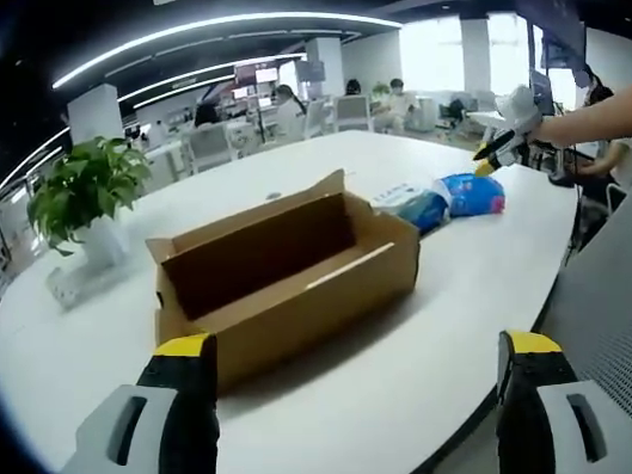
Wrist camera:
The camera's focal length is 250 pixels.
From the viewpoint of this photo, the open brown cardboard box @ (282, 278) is thirty-seven centimetres away.
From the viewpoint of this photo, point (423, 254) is thirty-six centimetres away.
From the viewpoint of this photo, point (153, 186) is two hundred sixty-six centimetres away.
